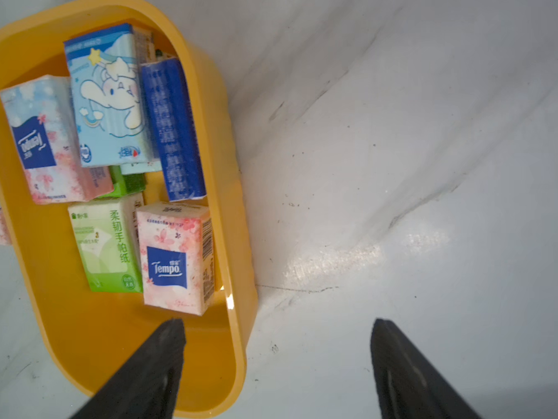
Relative to the gripper in the camera image, which side does the cartoon elephant @ x=118, y=95 occupy, left or right? Return JSON. Answer: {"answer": "left"}
From which side should air be blown at the cartoon elephant @ x=118, y=95 to move it toward the photo's middle, right or left? Return JSON. Answer: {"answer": "left"}
